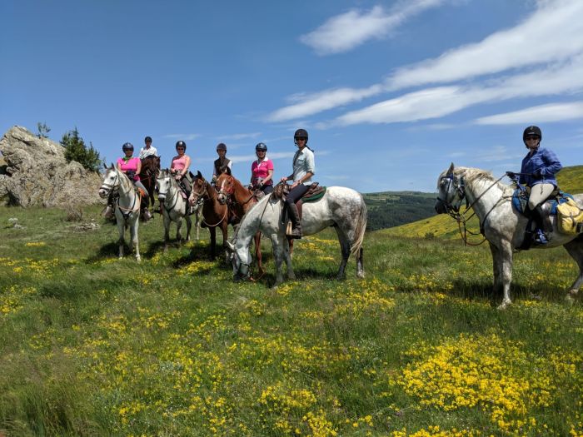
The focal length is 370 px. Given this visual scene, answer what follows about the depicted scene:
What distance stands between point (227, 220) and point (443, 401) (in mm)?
10167

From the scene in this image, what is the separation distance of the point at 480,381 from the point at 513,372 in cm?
80

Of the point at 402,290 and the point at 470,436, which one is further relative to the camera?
the point at 402,290

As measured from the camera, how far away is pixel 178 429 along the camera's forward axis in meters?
5.15

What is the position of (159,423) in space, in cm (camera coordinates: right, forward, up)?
(-192, 533, -298)

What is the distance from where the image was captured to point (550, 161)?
342 inches

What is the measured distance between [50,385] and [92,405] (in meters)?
1.19

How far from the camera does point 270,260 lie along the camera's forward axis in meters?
14.2

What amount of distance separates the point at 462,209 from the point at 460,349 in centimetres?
657

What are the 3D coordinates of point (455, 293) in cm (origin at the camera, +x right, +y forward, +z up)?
(447, 997, -204)

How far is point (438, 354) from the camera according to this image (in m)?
6.25

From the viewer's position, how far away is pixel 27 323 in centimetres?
957

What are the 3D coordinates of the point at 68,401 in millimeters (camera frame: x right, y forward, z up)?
(-3548, 5836, -2918)

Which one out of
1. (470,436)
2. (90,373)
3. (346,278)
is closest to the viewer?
(470,436)

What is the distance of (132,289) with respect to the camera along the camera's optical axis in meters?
11.6

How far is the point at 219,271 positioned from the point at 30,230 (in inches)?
696

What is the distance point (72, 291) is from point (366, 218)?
374 inches

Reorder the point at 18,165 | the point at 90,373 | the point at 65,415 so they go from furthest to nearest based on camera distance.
1. the point at 18,165
2. the point at 90,373
3. the point at 65,415

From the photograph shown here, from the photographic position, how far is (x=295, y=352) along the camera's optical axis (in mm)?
6840

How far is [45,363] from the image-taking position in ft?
23.8

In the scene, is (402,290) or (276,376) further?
(402,290)

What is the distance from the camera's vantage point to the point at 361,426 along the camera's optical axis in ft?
16.3

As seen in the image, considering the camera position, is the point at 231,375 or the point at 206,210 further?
the point at 206,210
